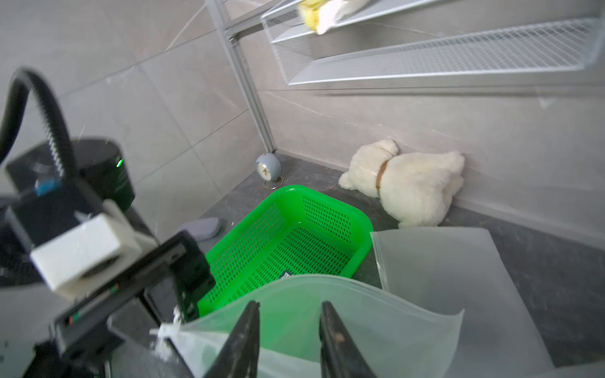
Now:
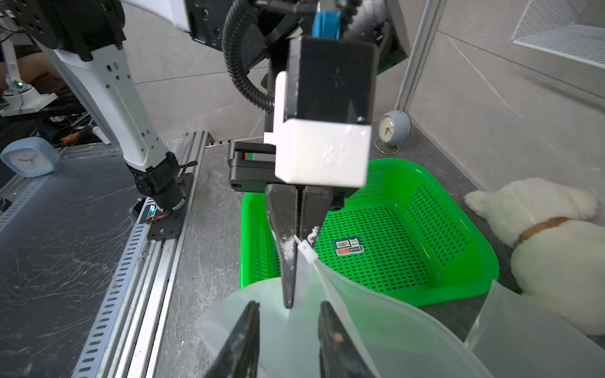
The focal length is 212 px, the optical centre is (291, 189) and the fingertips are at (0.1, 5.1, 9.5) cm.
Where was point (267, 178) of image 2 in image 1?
[101, 316]
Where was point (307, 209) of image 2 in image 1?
[158, 304]
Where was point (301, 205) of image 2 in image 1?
[150, 306]
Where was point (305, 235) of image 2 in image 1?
[170, 320]
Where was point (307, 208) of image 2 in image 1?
[156, 303]
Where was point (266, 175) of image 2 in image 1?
[99, 315]
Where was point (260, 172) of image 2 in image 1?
[92, 317]
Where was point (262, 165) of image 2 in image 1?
[91, 311]
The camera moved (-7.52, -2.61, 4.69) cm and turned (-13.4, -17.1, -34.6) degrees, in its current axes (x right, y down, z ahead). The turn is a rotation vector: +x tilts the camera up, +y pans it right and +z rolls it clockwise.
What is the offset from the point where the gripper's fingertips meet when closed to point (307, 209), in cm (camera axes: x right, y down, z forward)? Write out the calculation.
In image 1: (158, 304)
Lens distortion: small
Without the rotation = (158, 304) rotated by (13.4, 17.1, 34.6) degrees = (216, 178)
Shift in x = 216 - 307 = -91 px
Pixels from centre = 216 - 291 = -75 px
Depth = (focal length * move right - pixels from centre * move ahead) / shift = (212 * (-7.52) - (-75) * 4.69) / (-91) = (-1594.24 - (-351.75)) / (-91) = -1242.49 / (-91) = 13.7 cm
Right of the camera = (x - centre x) * depth / focal length = (307 - 291) * 13.7 / 212 = 1.0 cm
Down from the camera = (y - centre y) * depth / focal length = (209 - 189) * 13.7 / 212 = 1.3 cm
From the fingertips = (right, down, depth) - fingertips = (1.0, 1.3, 13.7) - (0.1, 5.1, 9.5) = (0.9, -3.8, 4.2) cm
Would the fingertips close on that exact spot? no
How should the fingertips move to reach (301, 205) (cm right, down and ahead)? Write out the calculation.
In image 1: (150, 306)
Lens distortion: small
Without the rotation = (150, 306) rotated by (13.4, 17.1, 34.6) degrees = (211, 176)
Shift in x = 211 - 301 = -90 px
Pixels from centre = 211 - 291 = -80 px
Depth = (focal length * move right - pixels from centre * move ahead) / shift = (212 * (-7.52) - (-80) * 4.69) / (-90) = (-1594.24 - (-375.2)) / (-90) = -1219.04 / (-90) = 13.5 cm
Right of the camera = (x - centre x) * depth / focal length = (301 - 291) * 13.5 / 212 = 0.6 cm
Down from the camera = (y - centre y) * depth / focal length = (205 - 189) * 13.5 / 212 = 1.0 cm
From the fingertips = (right, down, depth) - fingertips = (0.6, 1.0, 13.5) - (0.1, 5.1, 9.5) = (0.5, -4.1, 4.0) cm
Would the fingertips close on that exact spot? no
